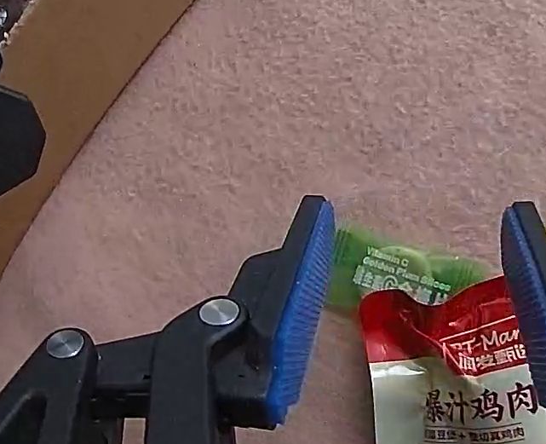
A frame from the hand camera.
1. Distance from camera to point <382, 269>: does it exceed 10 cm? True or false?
true
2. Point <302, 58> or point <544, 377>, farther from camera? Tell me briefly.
Of point <302, 58> and point <544, 377>, the more remote from the camera is point <302, 58>.
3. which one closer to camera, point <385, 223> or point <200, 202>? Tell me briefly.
For point <385, 223> versus point <200, 202>, closer to the camera is point <385, 223>.
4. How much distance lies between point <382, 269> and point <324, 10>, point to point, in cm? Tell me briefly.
The vector from point <382, 269> to point <324, 10> has a length of 9.6 cm.
